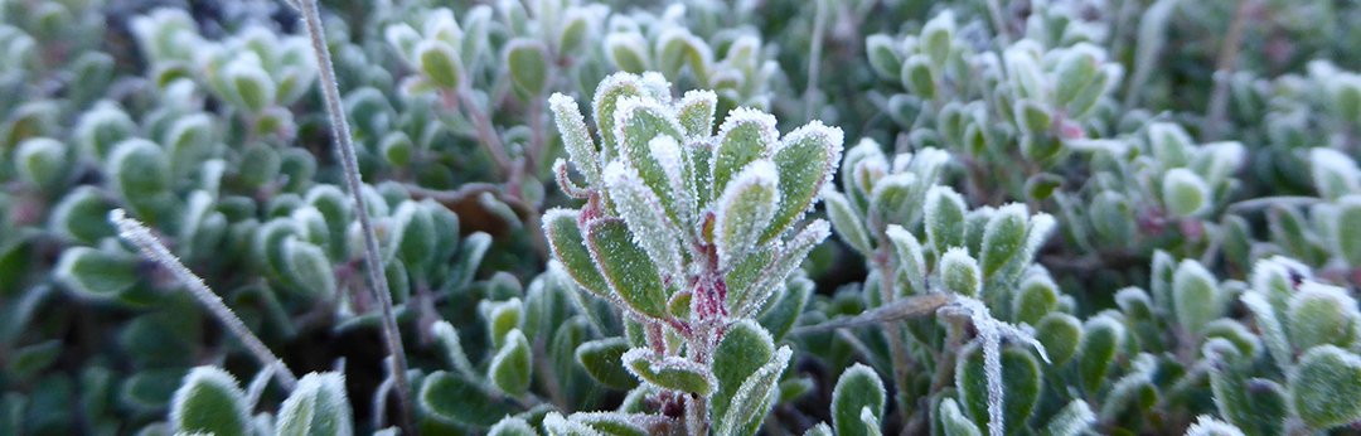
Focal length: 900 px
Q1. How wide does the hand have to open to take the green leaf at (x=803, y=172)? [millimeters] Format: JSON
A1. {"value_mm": 9}

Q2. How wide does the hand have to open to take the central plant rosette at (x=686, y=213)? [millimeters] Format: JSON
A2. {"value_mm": 42}

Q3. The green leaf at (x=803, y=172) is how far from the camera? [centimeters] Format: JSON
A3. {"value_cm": 13.2}

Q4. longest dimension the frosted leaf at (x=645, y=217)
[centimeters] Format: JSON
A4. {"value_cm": 1.8}

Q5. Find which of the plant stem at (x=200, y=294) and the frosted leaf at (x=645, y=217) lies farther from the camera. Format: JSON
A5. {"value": "plant stem"}

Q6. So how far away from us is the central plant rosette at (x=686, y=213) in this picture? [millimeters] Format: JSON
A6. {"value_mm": 125}

